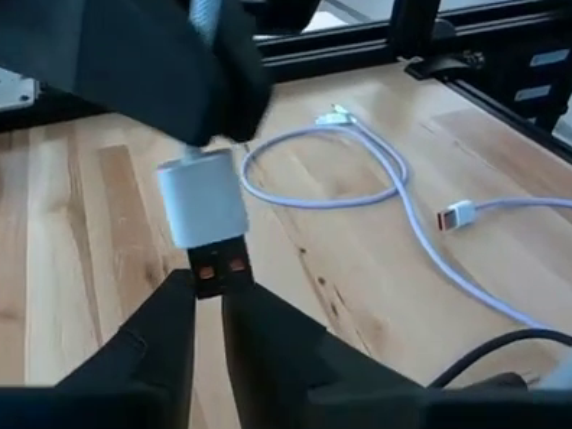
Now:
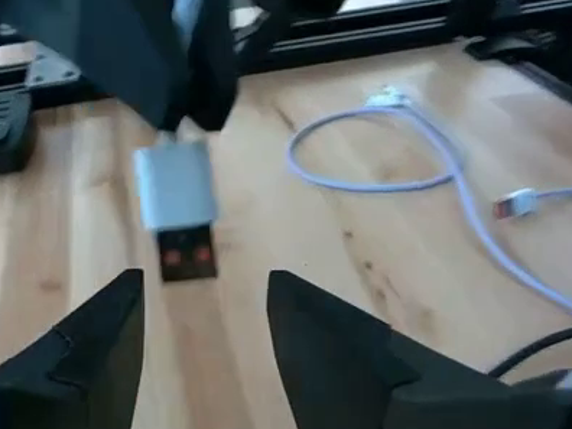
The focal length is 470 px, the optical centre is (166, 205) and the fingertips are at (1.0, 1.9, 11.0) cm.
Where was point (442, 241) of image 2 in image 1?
[391, 254]
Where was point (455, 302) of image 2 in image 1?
[405, 314]
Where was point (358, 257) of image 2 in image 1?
[312, 273]
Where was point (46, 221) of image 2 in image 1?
[3, 248]
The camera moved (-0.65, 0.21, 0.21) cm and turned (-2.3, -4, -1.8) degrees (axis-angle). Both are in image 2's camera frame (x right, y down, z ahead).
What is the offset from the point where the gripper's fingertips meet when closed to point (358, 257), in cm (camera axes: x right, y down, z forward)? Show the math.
Match in image 1: (312, 273)
Lens distortion: small
With the camera's turn undone = (312, 273) rotated by (2.3, 4, 1.8) degrees = (346, 260)
Parallax in x = 346 - 358 = -12 px
Pixels from centre = 346 - 166 = 180 px
Depth = (focal length * move right - pixels from centre * move ahead) / parallax = (470 * (-0.65) - 180 * 0.21) / (-12) = (-305.5 - 37.8) / (-12) = -343.3 / (-12) = 28.6 cm
Right of the camera = (x - centre x) * depth / focal length = (358 - 166) * 28.6 / 470 = 11.7 cm
Down from the camera = (y - centre y) * depth / focal length = (257 - 205) * 28.6 / 470 = 3.2 cm
Offset = (right, down, depth) - fingertips = (11.7, 3.2, 28.6) - (1.0, 1.9, 11.0) = (10.7, 1.3, 17.6) cm
Between the fingers? no
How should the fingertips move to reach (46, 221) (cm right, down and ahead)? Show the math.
Match in image 1: (3, 248)
Lens distortion: small
With the camera's turn undone = (3, 248) rotated by (2.3, 4, 1.8) degrees = (38, 224)
Parallax in x = 38 - 46 = -8 px, too small to triangulate
Depth ≈ 33.4 cm
Right of the camera = (x - centre x) * depth / focal length = (46 - 166) * 33.4 / 470 = -8.5 cm
Down from the camera = (y - centre y) * depth / focal length = (221 - 205) * 33.4 / 470 = 1.1 cm
Offset = (right, down, depth) - fingertips = (-8.5, 1.1, 33.4) - (1.0, 1.9, 11.0) = (-9.5, -0.8, 22.4) cm
Between the fingers? no
